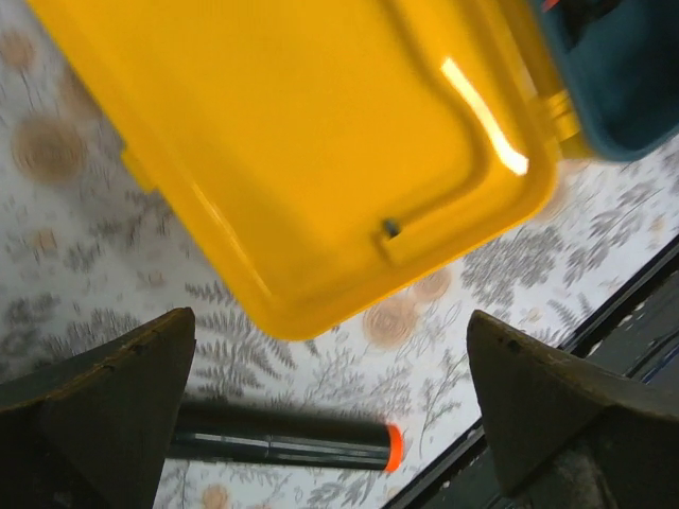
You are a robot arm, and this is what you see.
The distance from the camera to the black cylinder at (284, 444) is 0.285 metres.
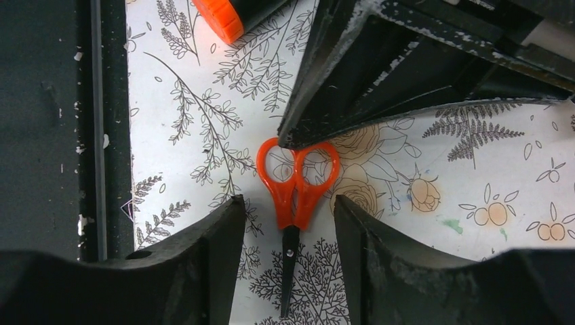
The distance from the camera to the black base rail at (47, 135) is 0.148 metres.
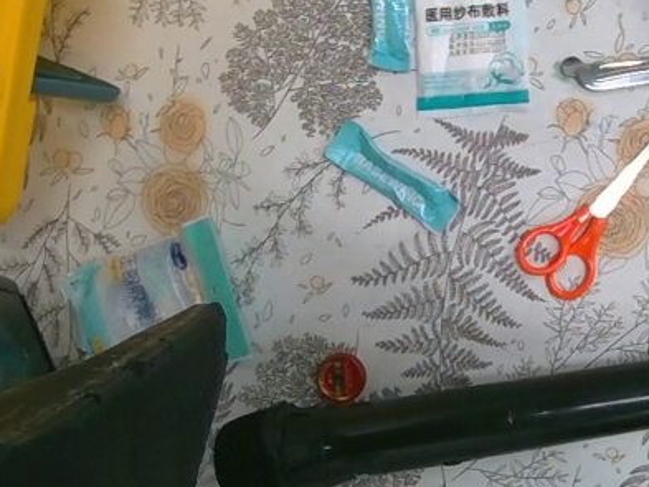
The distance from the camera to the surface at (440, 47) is 0.368 metres.
